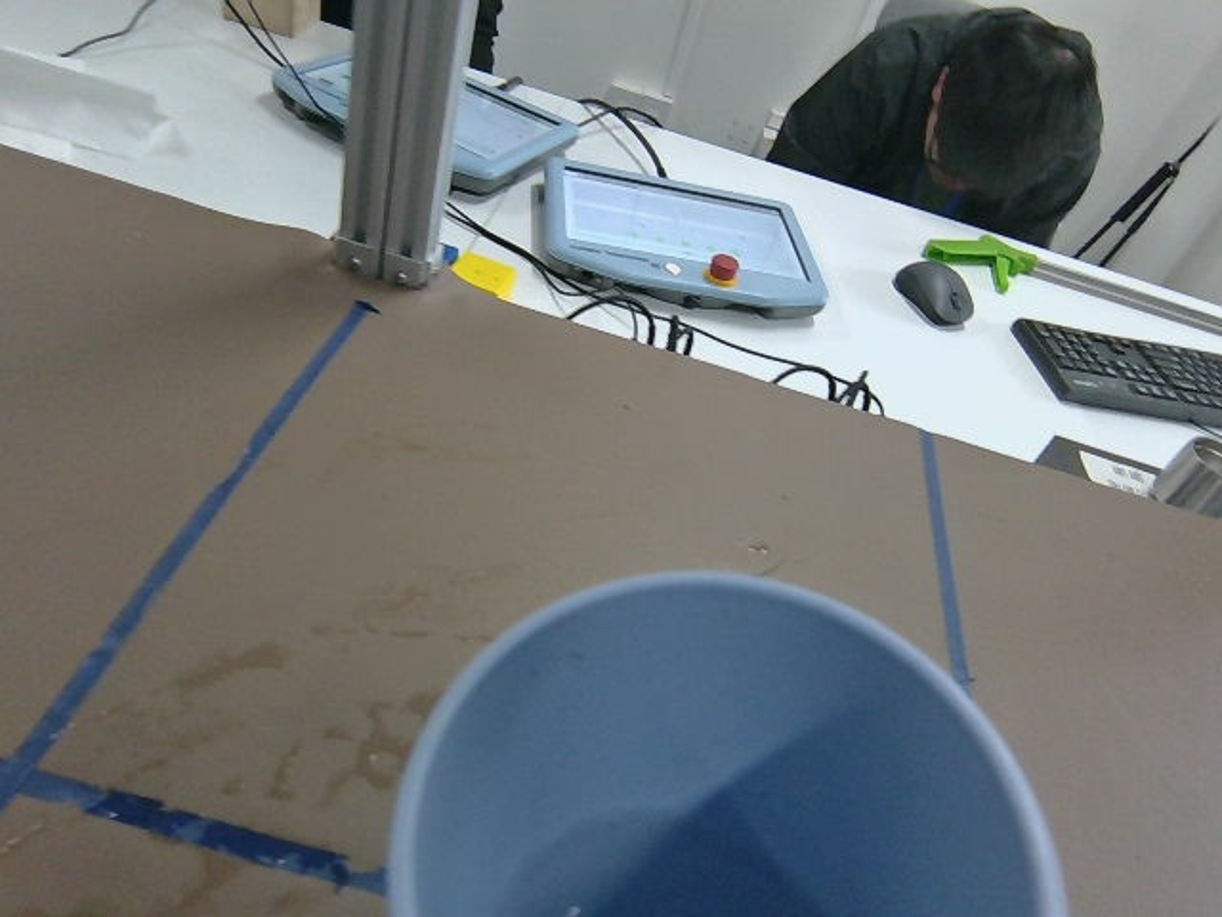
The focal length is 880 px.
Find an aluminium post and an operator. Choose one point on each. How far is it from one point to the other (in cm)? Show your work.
Aluminium post: at (401, 134), depth ≈ 53.1 cm
Operator: at (955, 106), depth ≈ 122.4 cm
Offset across the image ≈ 66.9 cm
Depth offset = 122.4 - 53.1 = 69.3 cm
Straight-line distance = √(offset across the image² + depth offset²) = √(66.9² + 69.3²) = 96.3 cm
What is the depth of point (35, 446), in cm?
43.3
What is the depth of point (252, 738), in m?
0.354
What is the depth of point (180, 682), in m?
0.363
